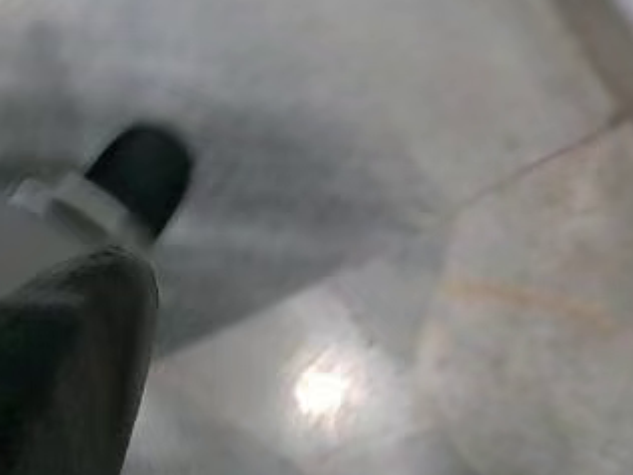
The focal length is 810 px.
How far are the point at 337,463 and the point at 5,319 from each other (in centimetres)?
61.8

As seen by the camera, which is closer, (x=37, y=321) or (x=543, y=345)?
(x=37, y=321)

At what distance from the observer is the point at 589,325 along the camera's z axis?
685mm

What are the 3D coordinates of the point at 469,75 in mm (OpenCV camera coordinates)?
(123, -130, 648)

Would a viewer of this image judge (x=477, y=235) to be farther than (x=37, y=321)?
Yes

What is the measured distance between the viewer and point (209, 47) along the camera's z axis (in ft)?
2.023

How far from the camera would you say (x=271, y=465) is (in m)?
0.658

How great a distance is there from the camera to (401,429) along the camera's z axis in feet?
2.200

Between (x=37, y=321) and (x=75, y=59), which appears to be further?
(x=75, y=59)

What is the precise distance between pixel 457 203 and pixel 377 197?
0.219 ft

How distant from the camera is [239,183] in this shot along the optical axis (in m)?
0.630

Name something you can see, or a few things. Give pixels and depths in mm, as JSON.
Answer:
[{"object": "pale skirting board", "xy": [601, 7], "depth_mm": 602}]

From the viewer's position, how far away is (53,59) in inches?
23.73

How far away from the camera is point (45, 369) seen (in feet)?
0.232

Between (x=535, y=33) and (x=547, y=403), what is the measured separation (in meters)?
0.310

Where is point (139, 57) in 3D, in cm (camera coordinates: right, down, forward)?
(-13.3, -13.5, 61.1)

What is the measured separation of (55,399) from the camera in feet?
0.233

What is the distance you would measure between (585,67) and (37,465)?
0.662 m
